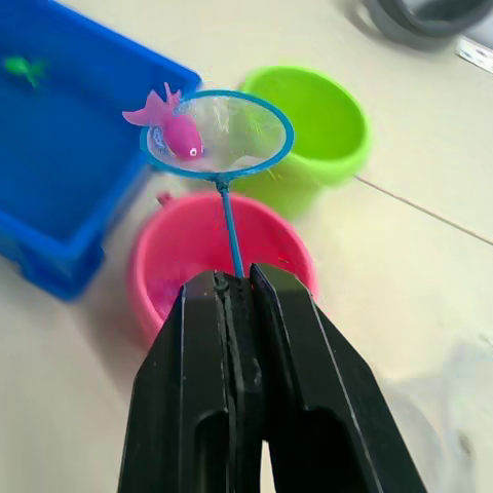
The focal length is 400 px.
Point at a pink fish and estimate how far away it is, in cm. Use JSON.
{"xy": [182, 136], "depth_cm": 20.3}
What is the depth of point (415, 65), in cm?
55.2
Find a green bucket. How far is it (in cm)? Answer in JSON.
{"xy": [328, 107], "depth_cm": 34.8}
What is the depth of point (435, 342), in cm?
34.0
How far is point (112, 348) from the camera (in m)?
0.27
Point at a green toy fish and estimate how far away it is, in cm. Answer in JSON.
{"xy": [17, 66], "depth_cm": 34.3}
